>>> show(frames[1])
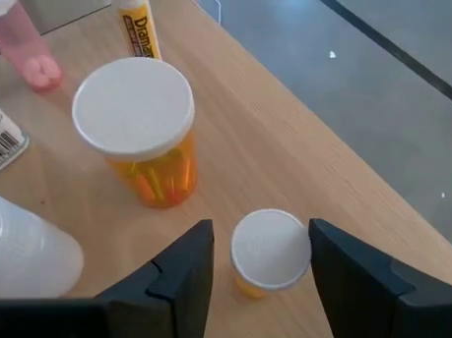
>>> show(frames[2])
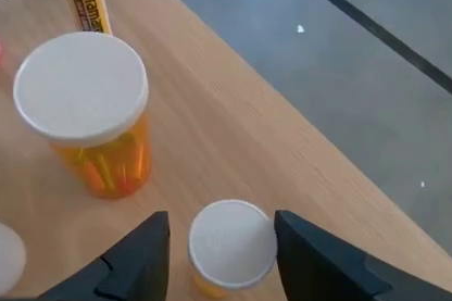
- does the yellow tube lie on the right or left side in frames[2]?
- Left
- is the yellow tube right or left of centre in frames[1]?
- Left
